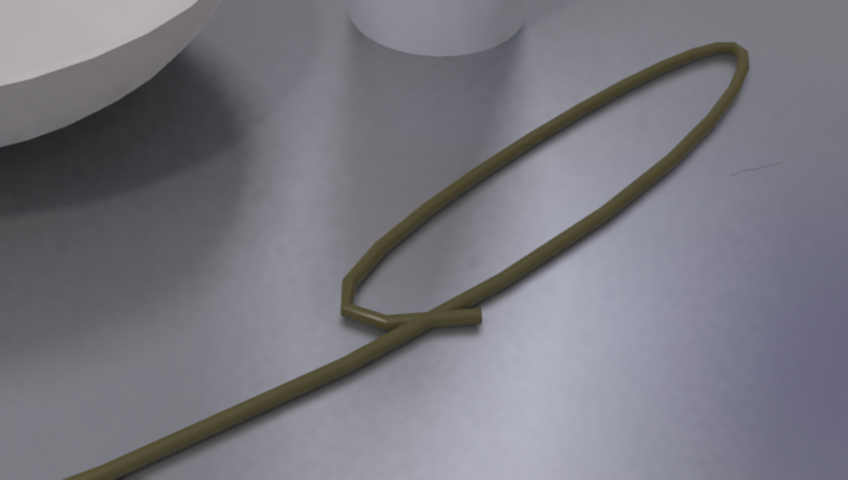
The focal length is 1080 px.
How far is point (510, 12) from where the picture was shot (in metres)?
0.350

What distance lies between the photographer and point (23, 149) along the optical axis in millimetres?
306

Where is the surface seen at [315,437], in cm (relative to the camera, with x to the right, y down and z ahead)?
(-2.3, 4.3, 23.4)

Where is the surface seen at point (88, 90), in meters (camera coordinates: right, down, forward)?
(-0.083, -0.037, 0.268)

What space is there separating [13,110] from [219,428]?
0.093 meters

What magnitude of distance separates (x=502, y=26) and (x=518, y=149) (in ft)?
0.201

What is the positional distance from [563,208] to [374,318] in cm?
6.8

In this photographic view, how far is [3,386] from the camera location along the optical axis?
0.242m

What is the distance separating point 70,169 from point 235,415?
0.105 meters

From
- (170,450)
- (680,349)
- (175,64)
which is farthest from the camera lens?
(175,64)

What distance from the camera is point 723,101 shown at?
32.7 cm

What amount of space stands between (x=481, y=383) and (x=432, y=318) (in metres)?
0.020

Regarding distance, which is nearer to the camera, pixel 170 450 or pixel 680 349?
pixel 170 450

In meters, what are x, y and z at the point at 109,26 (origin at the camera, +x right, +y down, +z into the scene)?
(-0.101, -0.068, 0.347)

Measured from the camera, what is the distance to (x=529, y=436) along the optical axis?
23.6 cm

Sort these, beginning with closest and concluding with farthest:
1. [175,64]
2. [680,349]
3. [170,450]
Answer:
[170,450] < [680,349] < [175,64]

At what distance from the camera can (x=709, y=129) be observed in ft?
1.045

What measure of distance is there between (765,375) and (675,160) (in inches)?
3.04

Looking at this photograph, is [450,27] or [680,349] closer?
[680,349]

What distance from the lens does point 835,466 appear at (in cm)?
23.2

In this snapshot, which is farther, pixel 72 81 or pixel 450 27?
pixel 450 27

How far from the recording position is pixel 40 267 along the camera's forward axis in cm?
27.1

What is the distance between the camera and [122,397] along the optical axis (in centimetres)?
24.1
